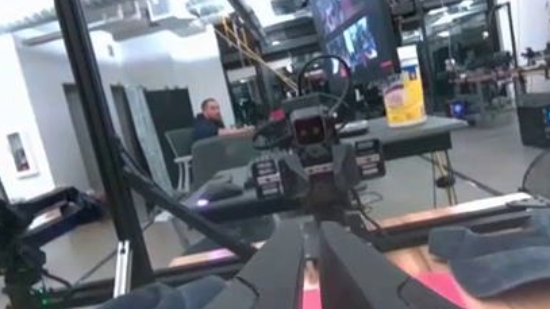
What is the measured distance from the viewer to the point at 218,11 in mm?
5116

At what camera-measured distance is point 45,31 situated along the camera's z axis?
15.889 feet

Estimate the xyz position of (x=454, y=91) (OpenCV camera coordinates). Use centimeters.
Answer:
(215.7, -76.1, 526.5)

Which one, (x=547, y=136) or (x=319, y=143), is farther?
(x=547, y=136)

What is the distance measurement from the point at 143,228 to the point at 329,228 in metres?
0.779

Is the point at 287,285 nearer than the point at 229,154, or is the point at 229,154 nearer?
the point at 287,285

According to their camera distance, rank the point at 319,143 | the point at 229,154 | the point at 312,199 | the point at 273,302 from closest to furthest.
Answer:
the point at 273,302, the point at 319,143, the point at 312,199, the point at 229,154

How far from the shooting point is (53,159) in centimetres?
496.8

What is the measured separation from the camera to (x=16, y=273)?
82.3cm

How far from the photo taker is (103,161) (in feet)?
2.548

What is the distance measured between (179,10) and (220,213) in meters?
4.406

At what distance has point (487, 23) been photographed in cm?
509.9

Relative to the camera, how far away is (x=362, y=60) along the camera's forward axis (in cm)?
119.1

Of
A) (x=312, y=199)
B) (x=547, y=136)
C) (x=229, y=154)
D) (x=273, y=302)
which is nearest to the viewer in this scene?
(x=273, y=302)

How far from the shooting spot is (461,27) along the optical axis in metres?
5.204

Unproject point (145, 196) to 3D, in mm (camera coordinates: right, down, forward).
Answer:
(-234, 76, 784)

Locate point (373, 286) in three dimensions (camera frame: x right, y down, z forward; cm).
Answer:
(1.6, 2.2, 7.2)

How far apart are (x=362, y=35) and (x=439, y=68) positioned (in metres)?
4.593

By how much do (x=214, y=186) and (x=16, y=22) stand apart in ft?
15.037

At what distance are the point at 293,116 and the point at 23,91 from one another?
5.155 m

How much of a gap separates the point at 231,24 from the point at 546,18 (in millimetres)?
3438

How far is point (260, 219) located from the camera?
116.5 cm

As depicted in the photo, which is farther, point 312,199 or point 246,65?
point 246,65
